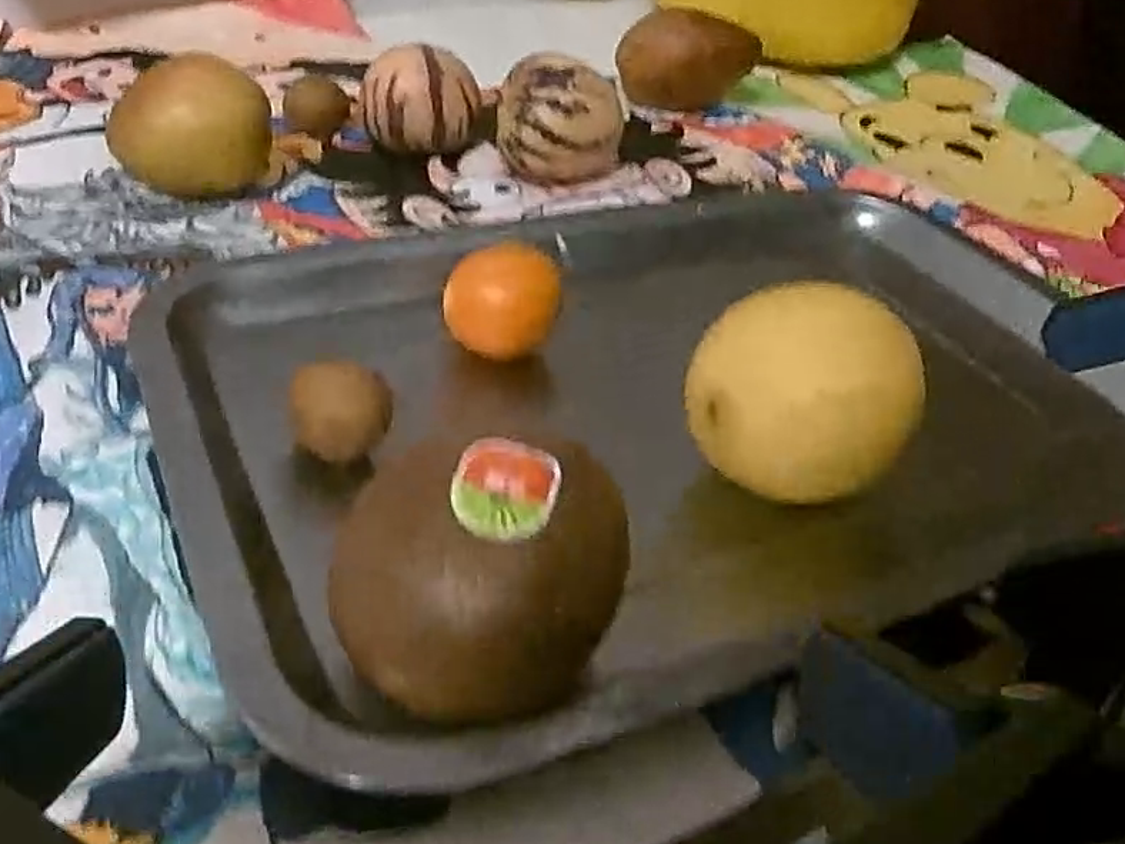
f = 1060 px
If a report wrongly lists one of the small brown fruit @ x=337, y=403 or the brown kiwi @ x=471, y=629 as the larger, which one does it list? the small brown fruit
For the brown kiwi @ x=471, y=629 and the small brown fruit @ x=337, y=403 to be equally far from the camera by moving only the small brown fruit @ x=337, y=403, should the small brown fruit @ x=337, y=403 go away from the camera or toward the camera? toward the camera
